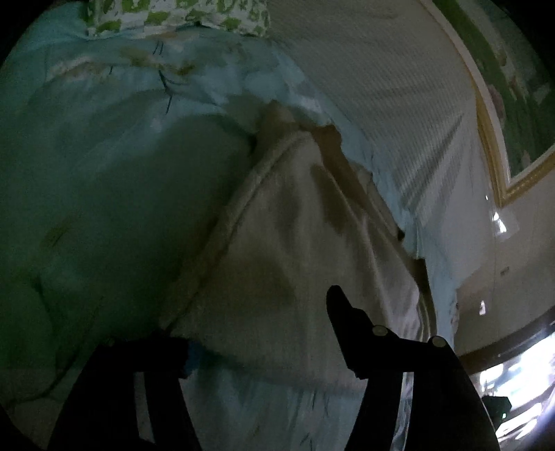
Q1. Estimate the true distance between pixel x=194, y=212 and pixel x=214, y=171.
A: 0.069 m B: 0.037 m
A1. B

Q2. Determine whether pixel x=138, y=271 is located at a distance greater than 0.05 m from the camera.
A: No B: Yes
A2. B

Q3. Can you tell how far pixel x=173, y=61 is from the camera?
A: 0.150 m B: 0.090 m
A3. A

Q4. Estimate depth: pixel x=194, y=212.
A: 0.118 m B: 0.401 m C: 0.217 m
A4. A

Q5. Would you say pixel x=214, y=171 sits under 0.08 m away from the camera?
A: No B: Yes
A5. A

